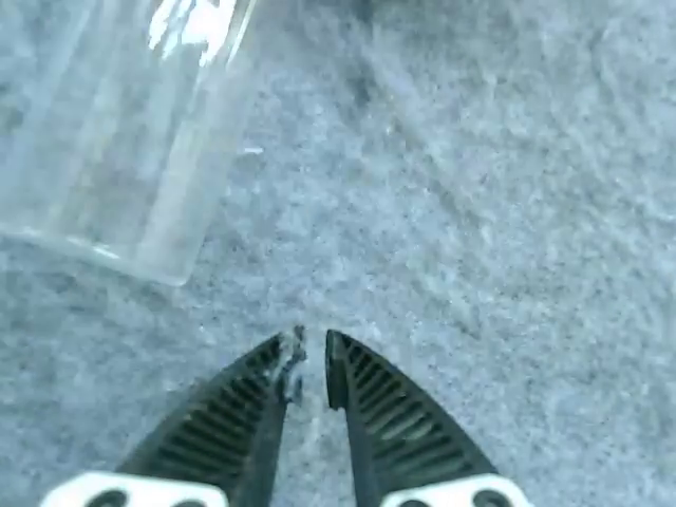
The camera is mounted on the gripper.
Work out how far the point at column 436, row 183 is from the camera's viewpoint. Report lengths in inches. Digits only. 5.5
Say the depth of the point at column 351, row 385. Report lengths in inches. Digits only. 4.0
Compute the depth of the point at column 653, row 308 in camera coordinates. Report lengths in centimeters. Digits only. 15.0
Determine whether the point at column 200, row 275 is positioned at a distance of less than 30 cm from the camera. yes
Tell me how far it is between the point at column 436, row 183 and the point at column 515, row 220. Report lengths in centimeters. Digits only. 2.7
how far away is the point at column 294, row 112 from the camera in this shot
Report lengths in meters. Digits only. 0.136
